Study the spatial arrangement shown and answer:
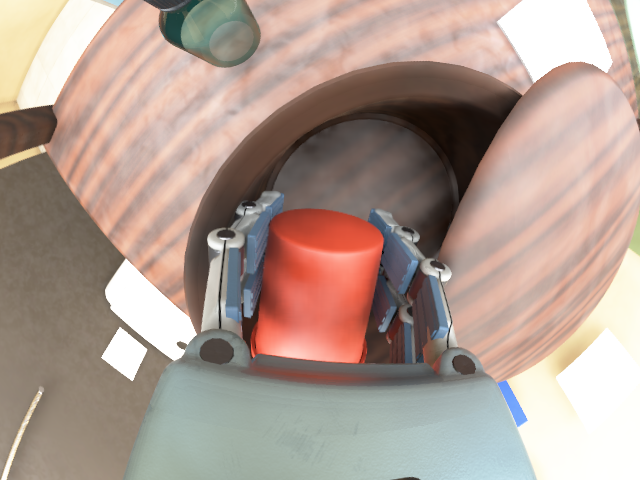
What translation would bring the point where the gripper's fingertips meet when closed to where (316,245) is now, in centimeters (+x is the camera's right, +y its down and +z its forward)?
(-0.4, -0.2, -4.7)

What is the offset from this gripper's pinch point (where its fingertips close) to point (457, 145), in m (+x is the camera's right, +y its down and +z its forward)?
(0.129, -0.095, 0.053)

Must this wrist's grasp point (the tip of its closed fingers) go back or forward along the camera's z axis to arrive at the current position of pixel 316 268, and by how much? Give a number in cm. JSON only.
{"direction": "back", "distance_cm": 4.7}

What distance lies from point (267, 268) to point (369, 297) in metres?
0.052

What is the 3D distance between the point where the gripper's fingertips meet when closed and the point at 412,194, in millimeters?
176

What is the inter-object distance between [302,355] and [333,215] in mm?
78

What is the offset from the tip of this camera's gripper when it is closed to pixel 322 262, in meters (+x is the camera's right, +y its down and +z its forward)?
(-0.001, 0.005, -0.048)

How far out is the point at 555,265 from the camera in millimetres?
106

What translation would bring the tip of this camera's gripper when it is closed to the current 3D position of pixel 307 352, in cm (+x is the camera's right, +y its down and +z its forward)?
(-0.9, 5.3, -3.1)

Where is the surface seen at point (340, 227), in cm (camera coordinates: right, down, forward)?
(1.0, -0.6, 12.5)

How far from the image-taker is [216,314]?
62 millimetres

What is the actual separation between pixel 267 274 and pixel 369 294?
0.168 feet

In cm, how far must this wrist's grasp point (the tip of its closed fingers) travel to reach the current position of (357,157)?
14.5

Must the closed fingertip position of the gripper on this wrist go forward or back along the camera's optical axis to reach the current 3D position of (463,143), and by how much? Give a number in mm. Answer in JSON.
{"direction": "forward", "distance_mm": 37}

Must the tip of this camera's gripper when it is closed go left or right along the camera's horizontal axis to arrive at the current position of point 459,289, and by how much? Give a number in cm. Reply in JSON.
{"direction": "right", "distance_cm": 6.4}

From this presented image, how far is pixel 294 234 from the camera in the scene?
0.357 feet

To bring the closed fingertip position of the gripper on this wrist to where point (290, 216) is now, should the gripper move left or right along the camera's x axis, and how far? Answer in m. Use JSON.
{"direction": "left", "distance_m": 0.018}

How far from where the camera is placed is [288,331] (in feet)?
0.380

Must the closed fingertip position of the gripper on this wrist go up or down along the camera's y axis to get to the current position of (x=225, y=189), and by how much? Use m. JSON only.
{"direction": "up", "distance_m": 0.025}

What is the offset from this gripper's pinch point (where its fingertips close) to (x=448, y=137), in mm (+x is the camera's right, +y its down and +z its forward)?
(119, -101, 52)
